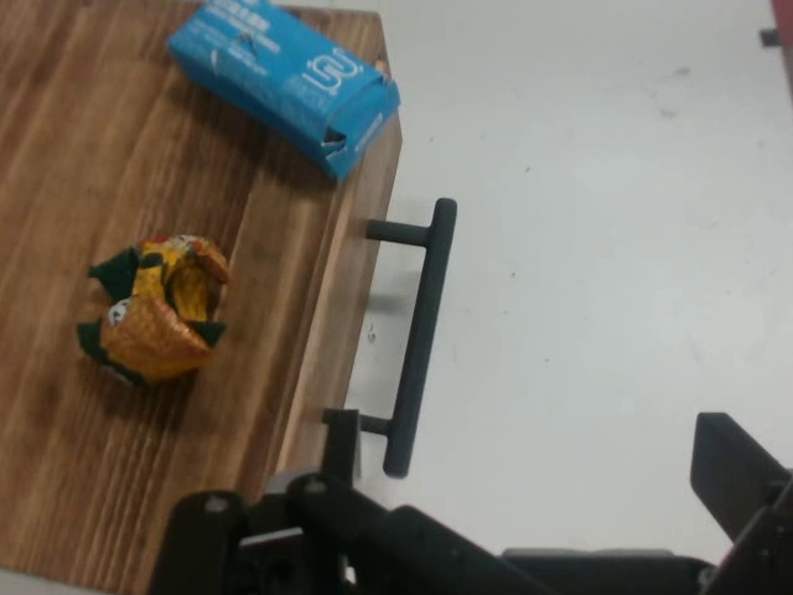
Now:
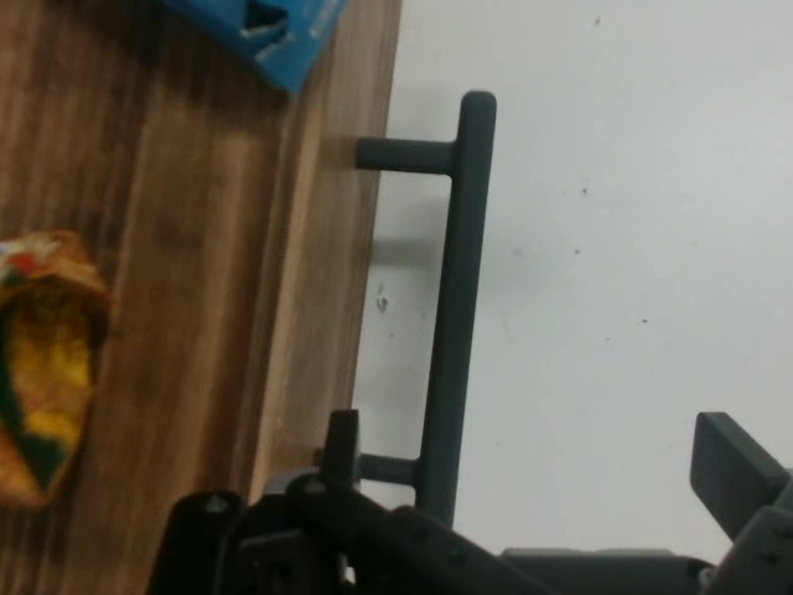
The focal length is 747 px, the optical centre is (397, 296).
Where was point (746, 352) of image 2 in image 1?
[611, 384]
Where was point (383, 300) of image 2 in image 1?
[372, 335]
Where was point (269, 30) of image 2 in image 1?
[335, 144]
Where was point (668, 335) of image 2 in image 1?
[562, 370]
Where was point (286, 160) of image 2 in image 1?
[332, 217]
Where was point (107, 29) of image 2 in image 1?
[232, 138]
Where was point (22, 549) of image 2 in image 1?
[151, 426]
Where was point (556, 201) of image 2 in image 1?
[494, 278]
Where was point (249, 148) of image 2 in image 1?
[312, 208]
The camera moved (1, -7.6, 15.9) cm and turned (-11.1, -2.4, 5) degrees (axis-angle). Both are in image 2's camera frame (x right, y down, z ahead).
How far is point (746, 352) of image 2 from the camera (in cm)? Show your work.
In image 1: (611, 384)
Lens distortion: small
Corrected for the turn = (611, 384) rotated by (11.1, 2.4, -5) degrees = (646, 219)
Parallax in y = 219 - 352 = -133 px
Pixels from centre = 219 - 296 = -77 px
Depth = (focal length * move down - pixels from centre * move ahead) / parallax = (747 * (-7.6) - (-77) * 15.9) / (-133) = (-5677.2 - (-1224.3)) / (-133) = -4452.9 / (-133) = 33.5 cm
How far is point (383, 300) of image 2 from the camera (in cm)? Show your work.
In image 1: (372, 335)
Lens distortion: small
Corrected for the turn = (372, 335) rotated by (11.1, 2.4, -5) degrees = (400, 190)
Parallax in y = 190 - 300 = -110 px
Pixels from centre = 190 - 296 = -106 px
Depth = (focal length * move down - pixels from centre * move ahead) / parallax = (747 * (-7.6) - (-106) * 15.9) / (-110) = (-5677.2 - (-1685.4)) / (-110) = -3991.8 / (-110) = 36.3 cm
